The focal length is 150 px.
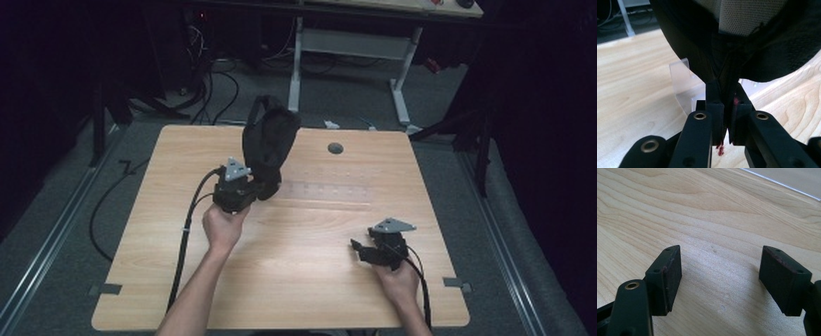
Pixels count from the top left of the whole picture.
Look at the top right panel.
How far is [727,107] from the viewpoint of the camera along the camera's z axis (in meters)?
0.09

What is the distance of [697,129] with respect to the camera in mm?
63

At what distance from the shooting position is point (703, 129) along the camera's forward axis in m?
0.06

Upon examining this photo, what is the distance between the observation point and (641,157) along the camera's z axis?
51 mm

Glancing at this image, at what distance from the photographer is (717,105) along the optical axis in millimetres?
80

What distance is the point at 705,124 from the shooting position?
0.216 ft

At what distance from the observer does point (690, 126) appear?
0.07 meters

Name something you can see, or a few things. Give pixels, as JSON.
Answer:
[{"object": "clear plastic sheet", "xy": [679, 75]}, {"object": "bag", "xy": [754, 38]}]

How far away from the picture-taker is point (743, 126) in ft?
0.27

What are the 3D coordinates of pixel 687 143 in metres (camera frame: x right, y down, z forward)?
(-0.008, 0.022, 0.056)
